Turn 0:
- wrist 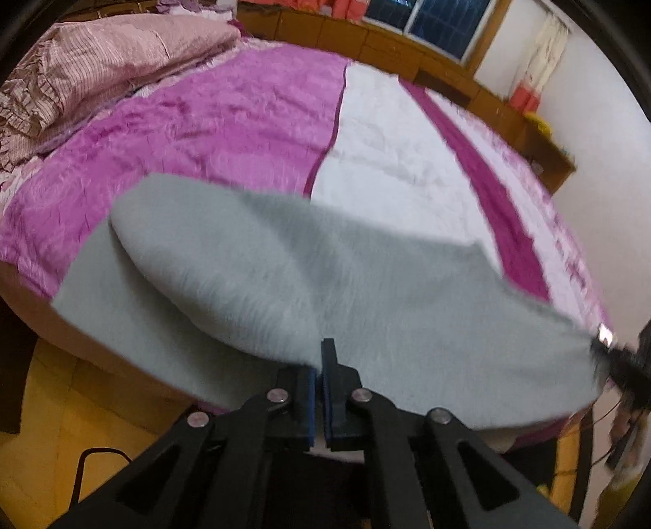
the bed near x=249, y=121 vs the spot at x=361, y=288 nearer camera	The spot at x=361, y=288.
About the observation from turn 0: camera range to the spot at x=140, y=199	16.2cm.
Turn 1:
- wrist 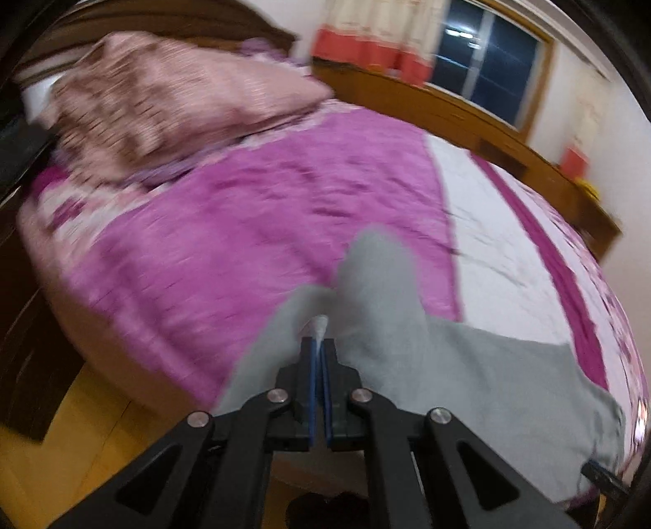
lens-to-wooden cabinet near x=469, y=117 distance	174.9cm.
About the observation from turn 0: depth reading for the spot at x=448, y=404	16.0cm.
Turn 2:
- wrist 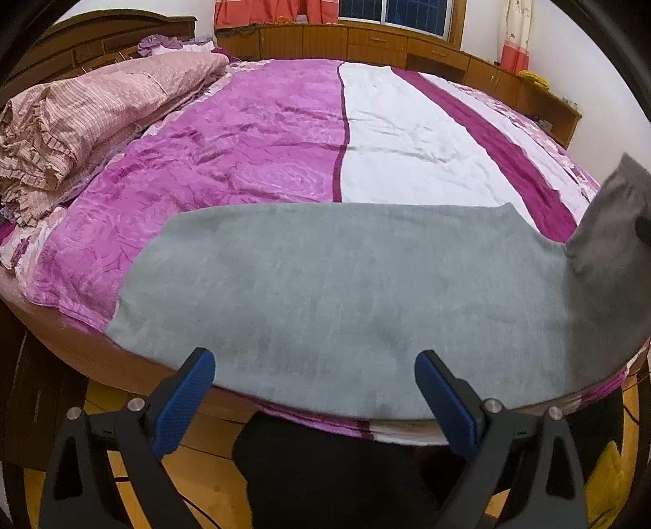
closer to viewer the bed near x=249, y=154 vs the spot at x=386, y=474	The spot at x=386, y=474.
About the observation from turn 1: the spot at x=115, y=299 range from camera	16.2cm.
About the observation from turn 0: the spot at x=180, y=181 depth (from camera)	18.8cm.
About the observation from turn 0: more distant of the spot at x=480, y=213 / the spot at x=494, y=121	The spot at x=494, y=121.
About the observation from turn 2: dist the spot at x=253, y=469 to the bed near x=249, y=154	35.3cm.
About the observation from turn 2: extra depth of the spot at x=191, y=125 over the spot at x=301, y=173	9.6cm.
